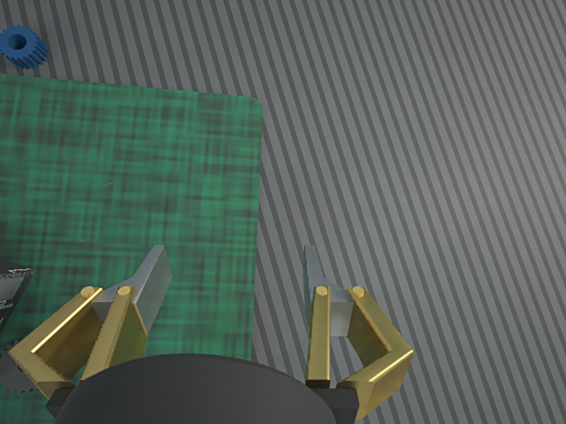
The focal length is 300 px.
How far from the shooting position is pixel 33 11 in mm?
227

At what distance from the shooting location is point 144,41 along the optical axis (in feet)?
0.77

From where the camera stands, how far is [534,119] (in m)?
0.27

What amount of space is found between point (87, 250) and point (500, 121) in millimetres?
340

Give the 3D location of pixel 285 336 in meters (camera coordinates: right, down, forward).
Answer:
(0.002, 0.088, 0.217)

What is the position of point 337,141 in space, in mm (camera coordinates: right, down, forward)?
(43, -56, 241)

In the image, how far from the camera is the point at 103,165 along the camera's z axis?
21.6cm

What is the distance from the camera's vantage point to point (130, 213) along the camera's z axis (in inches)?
8.43

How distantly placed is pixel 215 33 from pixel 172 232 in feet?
0.53

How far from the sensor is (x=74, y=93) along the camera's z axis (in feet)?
0.72

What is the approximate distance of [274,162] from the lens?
0.764 ft

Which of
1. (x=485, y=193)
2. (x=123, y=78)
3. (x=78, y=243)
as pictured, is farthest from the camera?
(x=485, y=193)

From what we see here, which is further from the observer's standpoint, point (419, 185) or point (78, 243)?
point (419, 185)

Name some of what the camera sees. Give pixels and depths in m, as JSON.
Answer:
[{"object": "gear", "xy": [18, 41], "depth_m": 0.218}]

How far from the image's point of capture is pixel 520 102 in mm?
265

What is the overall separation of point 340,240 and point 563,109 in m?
0.24

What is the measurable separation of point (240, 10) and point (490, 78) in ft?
0.72

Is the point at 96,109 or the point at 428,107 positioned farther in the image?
the point at 428,107
